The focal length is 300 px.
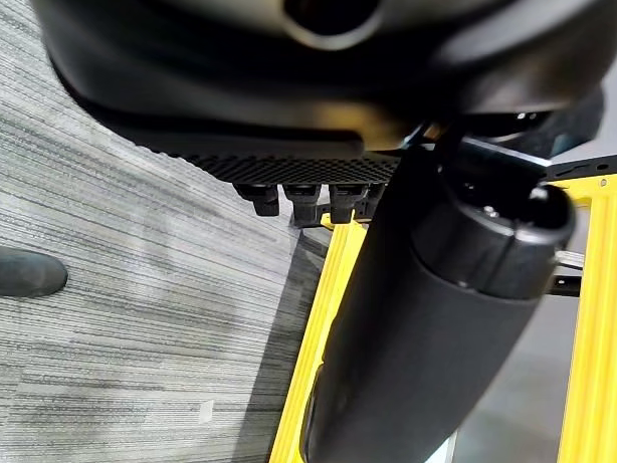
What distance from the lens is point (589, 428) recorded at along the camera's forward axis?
0.254 metres

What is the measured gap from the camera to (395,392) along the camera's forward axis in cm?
6.4

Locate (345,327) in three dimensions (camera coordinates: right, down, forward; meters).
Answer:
(0.008, 0.023, 0.069)

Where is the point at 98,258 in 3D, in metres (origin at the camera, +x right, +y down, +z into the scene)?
(-0.327, 0.044, 0.493)

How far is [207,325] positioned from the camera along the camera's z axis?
0.592 metres

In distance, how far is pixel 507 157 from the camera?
54mm

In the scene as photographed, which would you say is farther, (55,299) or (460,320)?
(55,299)

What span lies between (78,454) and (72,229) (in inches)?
13.78

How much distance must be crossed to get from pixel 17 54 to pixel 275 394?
74.2 centimetres

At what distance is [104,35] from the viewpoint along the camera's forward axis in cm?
4.6

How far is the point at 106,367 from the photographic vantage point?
0.496m

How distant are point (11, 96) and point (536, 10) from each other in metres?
0.611

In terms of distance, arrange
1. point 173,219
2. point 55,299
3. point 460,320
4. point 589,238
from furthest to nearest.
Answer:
point 173,219
point 55,299
point 589,238
point 460,320

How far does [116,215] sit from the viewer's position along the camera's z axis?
0.506 metres

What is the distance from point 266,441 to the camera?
671 mm

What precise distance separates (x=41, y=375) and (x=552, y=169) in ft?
2.435

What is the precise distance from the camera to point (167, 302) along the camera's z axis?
550mm

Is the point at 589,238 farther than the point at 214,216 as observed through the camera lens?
No

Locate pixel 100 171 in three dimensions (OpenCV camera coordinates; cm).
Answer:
(-32.2, -9.2, 49.5)

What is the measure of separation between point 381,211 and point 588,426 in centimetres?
36.1

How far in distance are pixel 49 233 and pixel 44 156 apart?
111mm

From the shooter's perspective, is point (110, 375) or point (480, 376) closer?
point (480, 376)

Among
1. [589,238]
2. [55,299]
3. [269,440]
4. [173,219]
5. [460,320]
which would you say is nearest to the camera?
[460,320]
